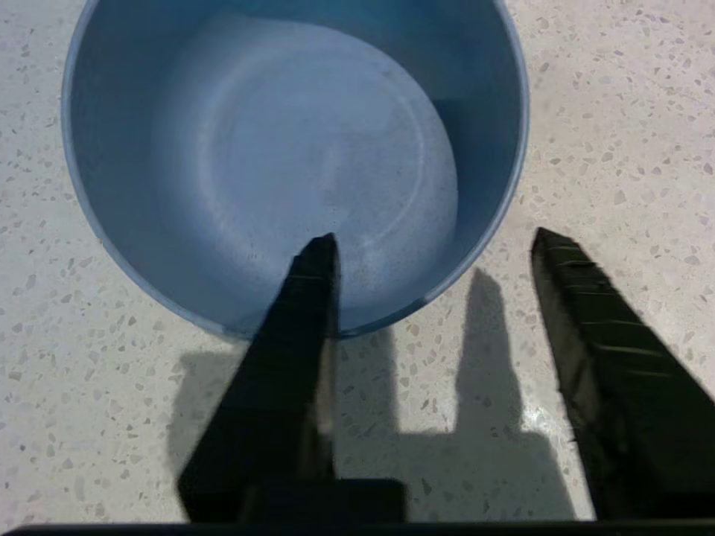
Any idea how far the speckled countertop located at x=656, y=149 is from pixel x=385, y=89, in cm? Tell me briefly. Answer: About 10.9 centimeters.
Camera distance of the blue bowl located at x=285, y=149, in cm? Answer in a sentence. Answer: It's about 19.5 centimeters away.
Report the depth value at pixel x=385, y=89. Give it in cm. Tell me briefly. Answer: 18.6 centimeters.
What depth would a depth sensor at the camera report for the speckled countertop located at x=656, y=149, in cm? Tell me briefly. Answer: Close to 18.3 centimeters.
